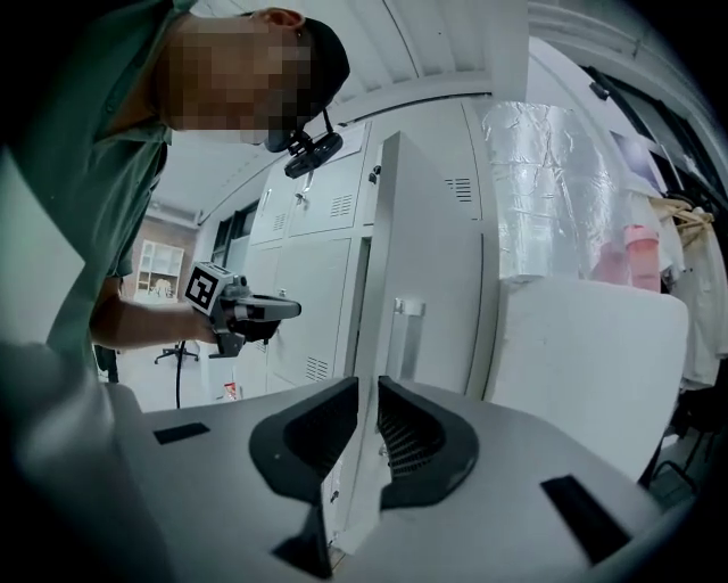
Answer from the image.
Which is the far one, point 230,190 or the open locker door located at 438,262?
point 230,190
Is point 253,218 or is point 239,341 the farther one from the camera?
point 253,218
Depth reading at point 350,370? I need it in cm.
37.6
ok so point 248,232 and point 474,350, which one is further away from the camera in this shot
point 248,232
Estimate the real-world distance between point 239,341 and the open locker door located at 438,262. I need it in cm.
31.2
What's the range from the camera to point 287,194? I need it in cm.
58.8
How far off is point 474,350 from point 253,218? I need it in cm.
339.4
